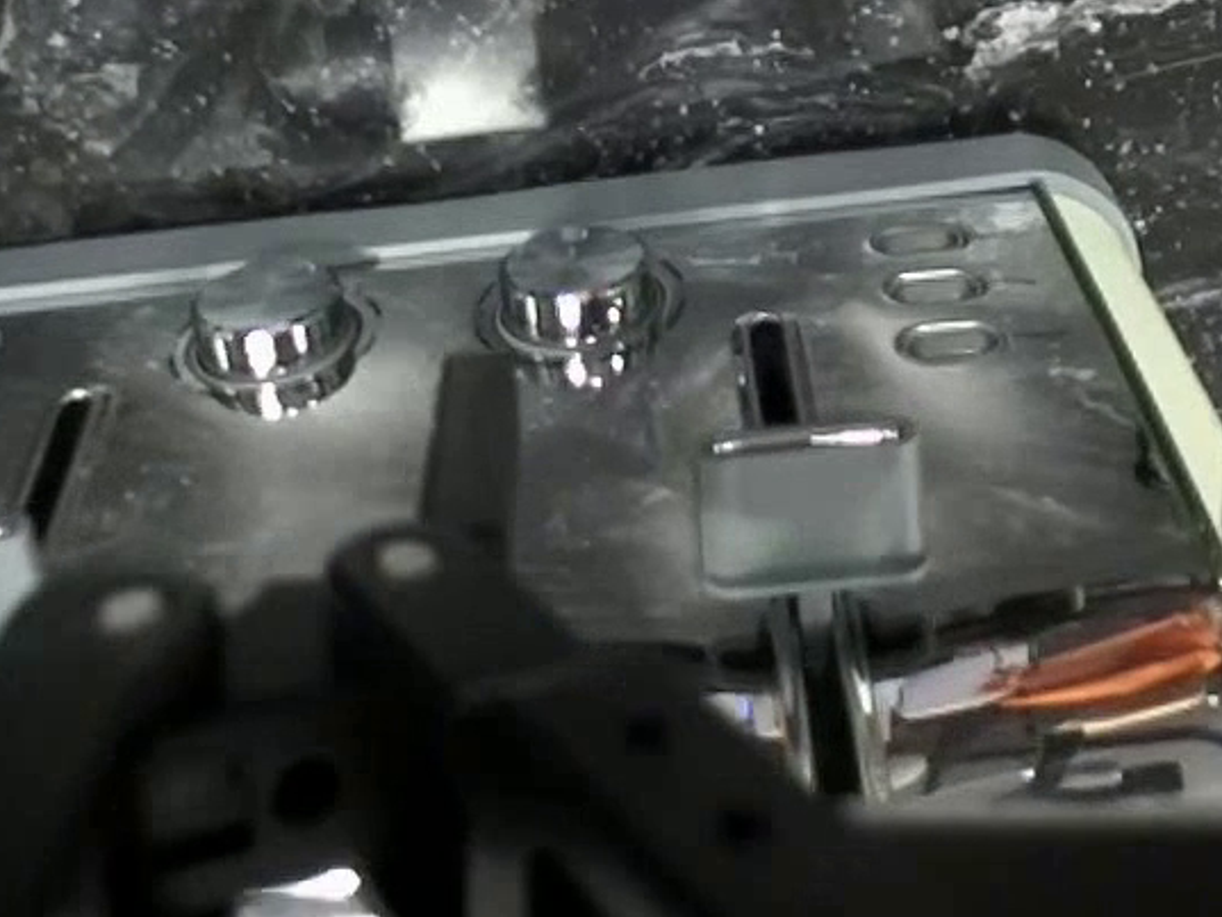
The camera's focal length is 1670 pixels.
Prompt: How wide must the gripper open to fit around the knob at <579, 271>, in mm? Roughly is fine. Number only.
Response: 26

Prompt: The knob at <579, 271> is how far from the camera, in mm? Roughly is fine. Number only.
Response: 287

